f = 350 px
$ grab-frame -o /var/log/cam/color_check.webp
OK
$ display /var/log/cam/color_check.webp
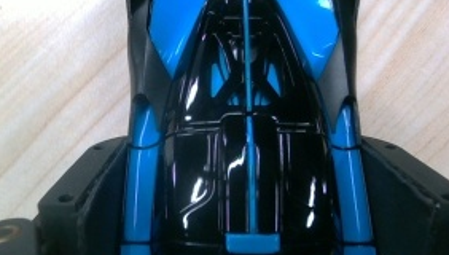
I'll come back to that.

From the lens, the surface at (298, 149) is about 7.8 centimeters away.
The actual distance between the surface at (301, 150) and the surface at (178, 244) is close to 3.4 centimeters.
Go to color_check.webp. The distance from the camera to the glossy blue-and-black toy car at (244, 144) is 7.6 centimeters.
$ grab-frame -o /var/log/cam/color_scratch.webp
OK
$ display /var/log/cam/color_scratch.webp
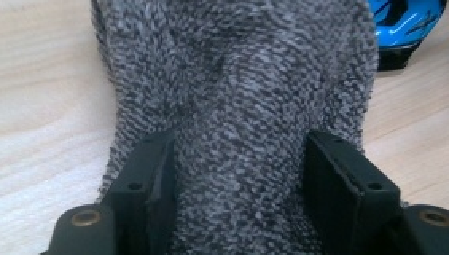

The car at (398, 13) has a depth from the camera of 14.5 centimeters.
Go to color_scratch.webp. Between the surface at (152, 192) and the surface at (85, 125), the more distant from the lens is the surface at (85, 125).
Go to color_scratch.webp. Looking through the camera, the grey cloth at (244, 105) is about 9.0 centimeters away.
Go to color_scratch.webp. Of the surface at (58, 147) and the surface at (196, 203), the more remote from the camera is the surface at (58, 147).
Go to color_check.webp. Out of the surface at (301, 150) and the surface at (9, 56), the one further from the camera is the surface at (9, 56).
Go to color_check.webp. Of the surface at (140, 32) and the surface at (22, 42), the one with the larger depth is the surface at (22, 42).
